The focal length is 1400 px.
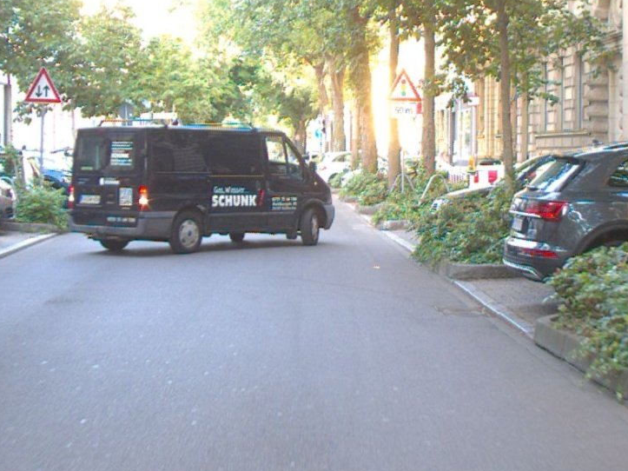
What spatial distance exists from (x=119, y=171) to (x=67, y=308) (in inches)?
311

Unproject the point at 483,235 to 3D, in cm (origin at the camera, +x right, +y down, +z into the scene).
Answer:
(224, 0, 1870)

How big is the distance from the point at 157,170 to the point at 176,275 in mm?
3636

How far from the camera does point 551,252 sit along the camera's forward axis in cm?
1355

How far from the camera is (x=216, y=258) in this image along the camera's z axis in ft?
70.4

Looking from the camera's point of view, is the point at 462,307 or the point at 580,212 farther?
the point at 462,307

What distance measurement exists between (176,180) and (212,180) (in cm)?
87

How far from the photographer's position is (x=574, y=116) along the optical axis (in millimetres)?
40667

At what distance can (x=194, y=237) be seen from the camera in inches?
879

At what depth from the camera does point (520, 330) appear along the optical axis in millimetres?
13172

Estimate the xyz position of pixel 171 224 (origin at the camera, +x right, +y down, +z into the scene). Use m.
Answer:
(-2.22, -0.16, 21.94)

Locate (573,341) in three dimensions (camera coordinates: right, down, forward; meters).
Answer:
(2.05, 0.80, 11.20)

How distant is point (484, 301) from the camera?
15.7 metres

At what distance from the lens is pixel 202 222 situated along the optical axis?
74.0 ft

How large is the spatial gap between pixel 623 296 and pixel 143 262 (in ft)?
36.2

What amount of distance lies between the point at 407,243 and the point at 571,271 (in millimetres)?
13137

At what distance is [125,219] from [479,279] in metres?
6.52

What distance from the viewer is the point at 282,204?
23838 millimetres

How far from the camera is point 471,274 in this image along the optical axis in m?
17.9
